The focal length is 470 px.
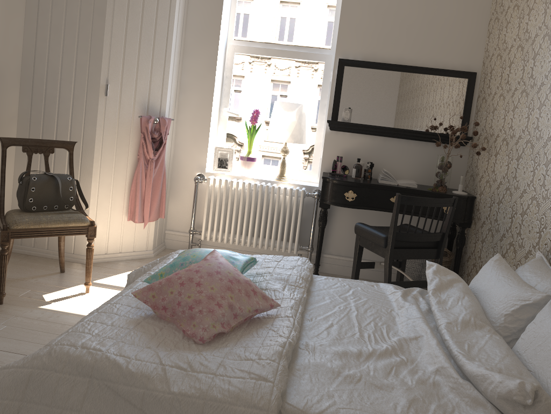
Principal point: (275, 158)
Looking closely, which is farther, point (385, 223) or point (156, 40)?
point (385, 223)

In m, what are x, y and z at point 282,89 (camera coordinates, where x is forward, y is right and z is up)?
(4.10, 0.06, 0.60)

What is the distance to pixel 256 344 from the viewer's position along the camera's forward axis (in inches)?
56.1

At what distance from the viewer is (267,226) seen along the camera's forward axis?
378cm

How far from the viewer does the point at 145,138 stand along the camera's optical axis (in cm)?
356

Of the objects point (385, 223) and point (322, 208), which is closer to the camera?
point (322, 208)

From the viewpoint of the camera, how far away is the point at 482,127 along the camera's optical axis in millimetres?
3435

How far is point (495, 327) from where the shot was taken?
1.80m

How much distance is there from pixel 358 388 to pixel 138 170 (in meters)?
2.60

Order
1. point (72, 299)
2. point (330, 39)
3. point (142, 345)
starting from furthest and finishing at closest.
1. point (330, 39)
2. point (72, 299)
3. point (142, 345)

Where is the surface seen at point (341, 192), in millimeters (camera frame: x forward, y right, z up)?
(3425, 479, -242)

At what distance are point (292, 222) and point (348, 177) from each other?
568mm

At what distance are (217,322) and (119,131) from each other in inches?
92.1

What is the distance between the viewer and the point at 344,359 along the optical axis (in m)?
1.49

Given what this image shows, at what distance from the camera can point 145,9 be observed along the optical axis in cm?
348

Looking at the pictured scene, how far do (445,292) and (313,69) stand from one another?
97.0 inches

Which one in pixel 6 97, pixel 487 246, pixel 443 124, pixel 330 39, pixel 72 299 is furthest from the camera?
pixel 330 39

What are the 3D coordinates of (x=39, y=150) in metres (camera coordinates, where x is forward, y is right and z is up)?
(3.12, -1.55, 0.06)

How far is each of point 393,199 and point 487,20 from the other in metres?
1.56

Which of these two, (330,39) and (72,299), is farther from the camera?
(330,39)

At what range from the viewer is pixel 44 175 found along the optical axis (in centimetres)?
287

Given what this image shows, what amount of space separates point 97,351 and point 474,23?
3.45m

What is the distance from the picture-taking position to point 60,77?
3394 millimetres
